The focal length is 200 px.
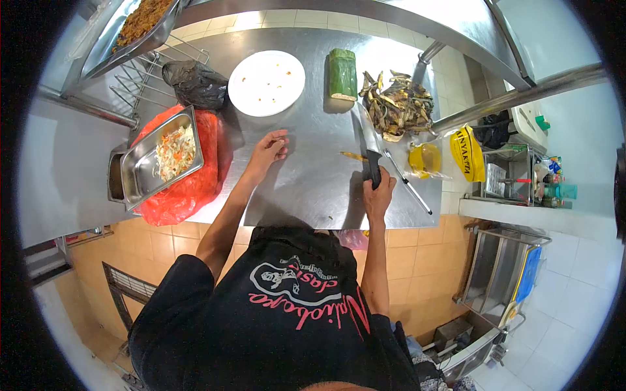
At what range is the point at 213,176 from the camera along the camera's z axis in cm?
48.5

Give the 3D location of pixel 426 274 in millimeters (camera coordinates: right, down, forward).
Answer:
(893, 701, 1505)

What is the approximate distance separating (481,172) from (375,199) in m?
0.28

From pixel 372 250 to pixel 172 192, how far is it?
1.740 ft

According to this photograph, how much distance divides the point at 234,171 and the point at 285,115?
22.1cm

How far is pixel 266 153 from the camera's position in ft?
1.45

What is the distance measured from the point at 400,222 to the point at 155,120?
834mm

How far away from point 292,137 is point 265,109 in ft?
0.38

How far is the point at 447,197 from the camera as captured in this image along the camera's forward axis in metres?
1.57

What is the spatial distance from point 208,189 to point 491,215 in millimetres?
1634

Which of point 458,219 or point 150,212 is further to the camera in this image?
point 458,219

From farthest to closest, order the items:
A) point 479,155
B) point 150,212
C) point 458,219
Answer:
point 458,219, point 150,212, point 479,155

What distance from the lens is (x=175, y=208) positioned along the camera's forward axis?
42.2 centimetres

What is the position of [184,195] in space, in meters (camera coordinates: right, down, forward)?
(-0.356, 0.002, 0.419)

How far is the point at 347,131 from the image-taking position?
1.851 feet

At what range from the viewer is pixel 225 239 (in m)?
0.39

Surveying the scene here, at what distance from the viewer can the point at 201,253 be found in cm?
34.0

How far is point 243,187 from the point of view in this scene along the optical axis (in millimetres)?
415

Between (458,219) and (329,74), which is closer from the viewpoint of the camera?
(329,74)

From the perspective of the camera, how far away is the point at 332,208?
569 millimetres

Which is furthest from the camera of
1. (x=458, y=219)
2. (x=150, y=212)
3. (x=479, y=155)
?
(x=458, y=219)

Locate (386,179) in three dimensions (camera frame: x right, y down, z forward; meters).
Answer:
(0.164, -0.041, 0.513)

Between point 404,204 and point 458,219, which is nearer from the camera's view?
point 404,204
